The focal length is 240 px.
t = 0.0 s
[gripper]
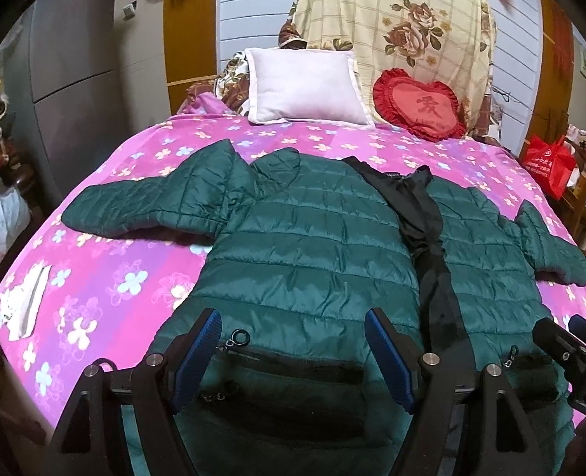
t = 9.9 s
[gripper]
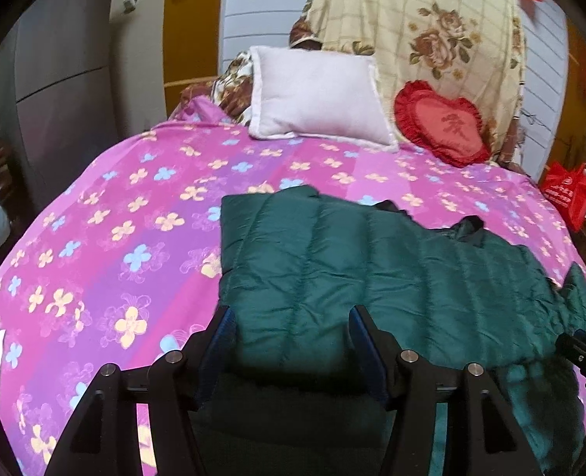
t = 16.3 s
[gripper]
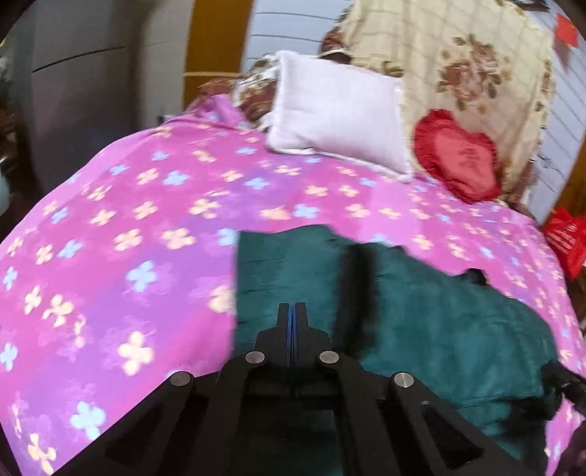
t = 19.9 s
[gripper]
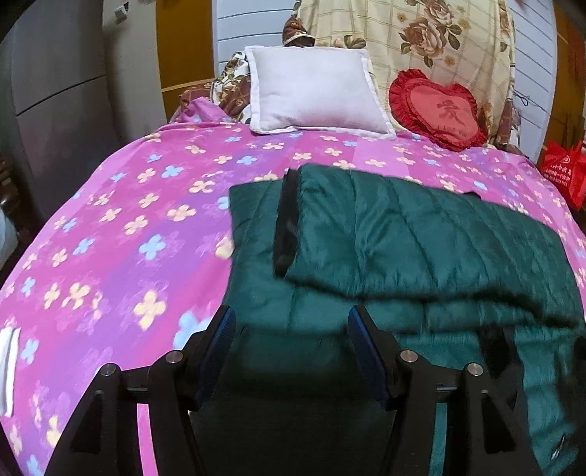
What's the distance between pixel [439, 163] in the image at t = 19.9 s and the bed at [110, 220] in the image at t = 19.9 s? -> 67.8 centimeters.
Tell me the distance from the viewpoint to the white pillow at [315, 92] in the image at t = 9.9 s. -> 55.1 centimeters.
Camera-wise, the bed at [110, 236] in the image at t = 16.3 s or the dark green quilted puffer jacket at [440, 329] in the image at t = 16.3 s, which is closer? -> The dark green quilted puffer jacket.
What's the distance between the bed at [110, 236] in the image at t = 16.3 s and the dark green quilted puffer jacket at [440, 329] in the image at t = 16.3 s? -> 38.4 centimeters.
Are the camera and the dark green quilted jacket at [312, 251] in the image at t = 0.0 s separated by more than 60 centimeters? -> No.
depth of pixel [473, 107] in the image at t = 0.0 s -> 70.5 centimeters.
